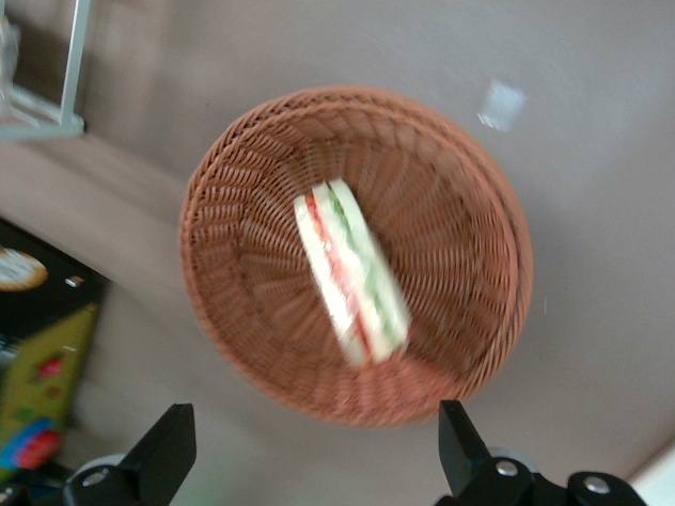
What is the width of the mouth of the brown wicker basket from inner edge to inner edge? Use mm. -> 272
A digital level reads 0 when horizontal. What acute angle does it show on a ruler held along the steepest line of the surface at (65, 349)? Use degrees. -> 86
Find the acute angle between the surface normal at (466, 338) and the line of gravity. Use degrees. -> 57
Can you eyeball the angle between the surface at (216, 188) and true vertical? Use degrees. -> 28
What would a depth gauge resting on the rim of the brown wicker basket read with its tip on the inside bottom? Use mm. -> 52
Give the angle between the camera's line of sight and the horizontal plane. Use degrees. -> 67
